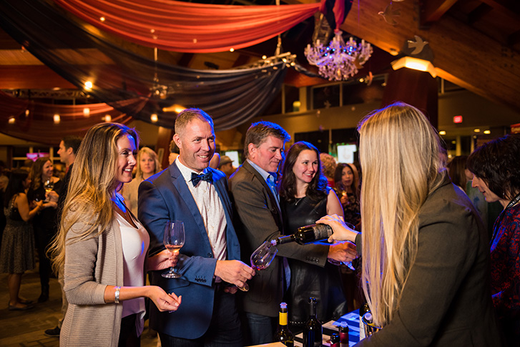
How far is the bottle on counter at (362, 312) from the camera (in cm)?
155.0
